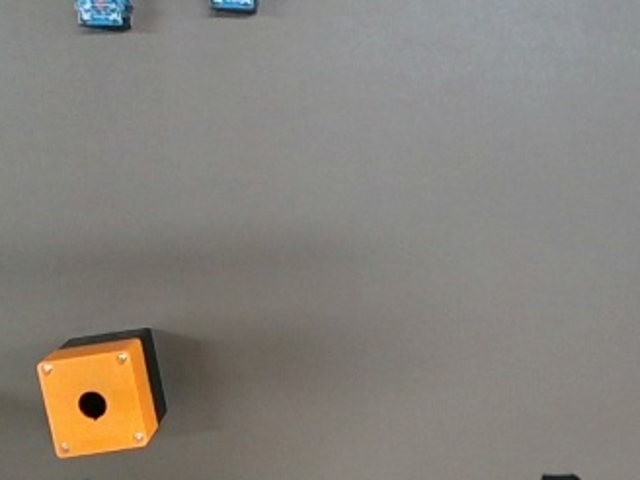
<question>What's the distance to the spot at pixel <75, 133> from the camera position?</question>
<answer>It's roughly 62.3 cm from the lens.</answer>
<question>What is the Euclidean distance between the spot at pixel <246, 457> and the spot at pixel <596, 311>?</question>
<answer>Approximately 32.4 cm.</answer>
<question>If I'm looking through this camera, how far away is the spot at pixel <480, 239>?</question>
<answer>62.0 cm or so.</answer>
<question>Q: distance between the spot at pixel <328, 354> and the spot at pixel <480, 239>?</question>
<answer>That's roughly 16.0 cm.</answer>
